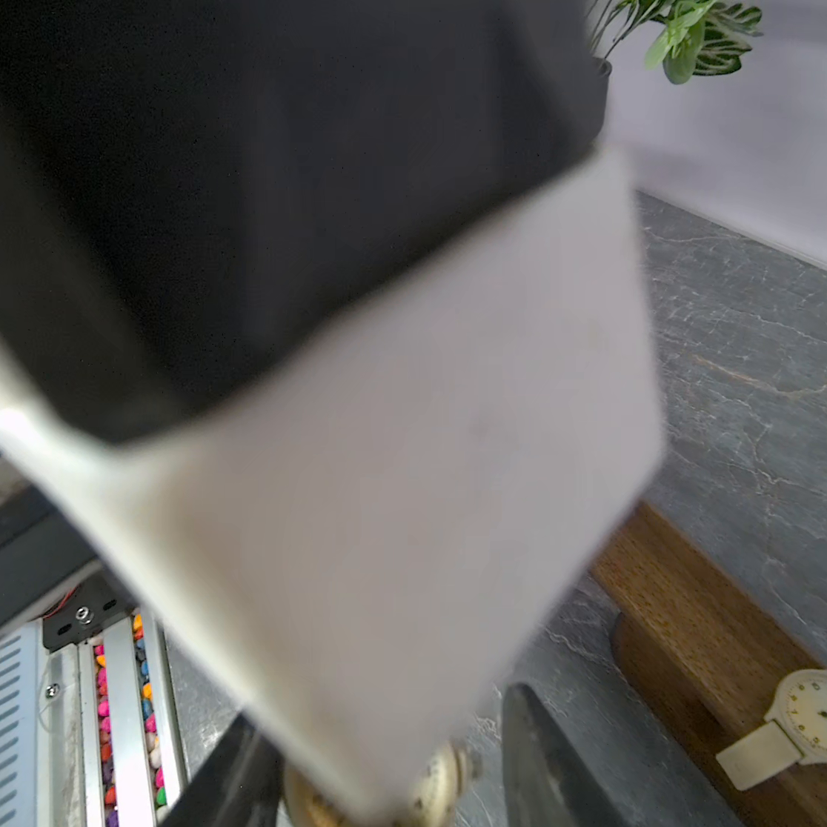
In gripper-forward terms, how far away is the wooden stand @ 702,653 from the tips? Approximately 0.103 m.
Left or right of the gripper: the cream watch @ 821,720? Right, no doubt.
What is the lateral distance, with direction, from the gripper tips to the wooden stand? 0.145 m to the right.
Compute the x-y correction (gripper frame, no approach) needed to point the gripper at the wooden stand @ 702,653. The gripper should go 0.145 m to the right and 0.101 m down.
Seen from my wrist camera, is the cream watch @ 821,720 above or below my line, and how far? 0.100 m down.
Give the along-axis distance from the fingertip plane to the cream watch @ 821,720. 0.070 m or so.
